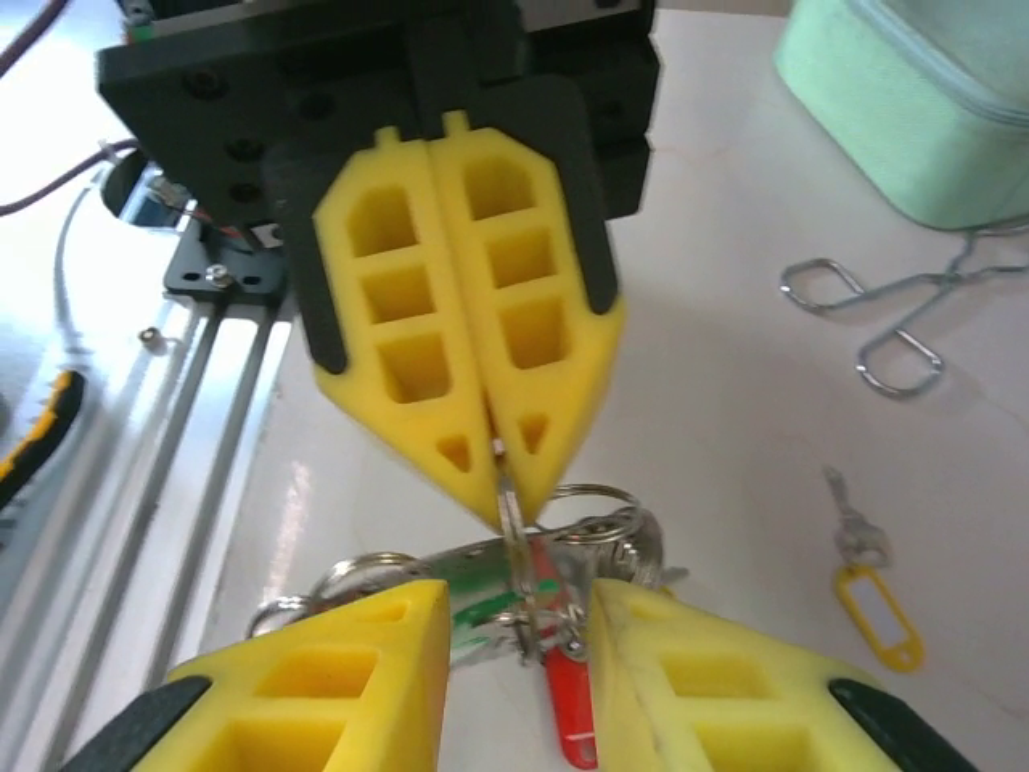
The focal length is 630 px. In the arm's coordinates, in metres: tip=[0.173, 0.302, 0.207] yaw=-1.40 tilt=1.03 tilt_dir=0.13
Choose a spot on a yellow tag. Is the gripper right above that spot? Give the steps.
Yellow tag: pixel (862, 594)
Spot straight below the gripper: (486, 717)
Offset right in the image ≈ 0.171 m
Offset up in the image ≈ 0.051 m
Image right, in the arm's axes = (cos(yaw), sin(yaw)) = (cos(-1.40), sin(-1.40)) = (0.170, -0.985)
Image up, in the arm's axes = (-sin(yaw), cos(yaw)) = (0.985, 0.170)
Move = offset right × image right + offset up × image up = 0.171 × (0.170, -0.985) + 0.051 × (0.985, 0.170) = (0.079, -0.160) m
Target = tip + move = (0.173, 0.302) + (0.079, -0.160) = (0.252, 0.142) m
Length of the move = √(0.079² + (-0.160)²) = 0.178 m
Lined up (within 0.02 m)? 0.178 ≥ 0.02, so no
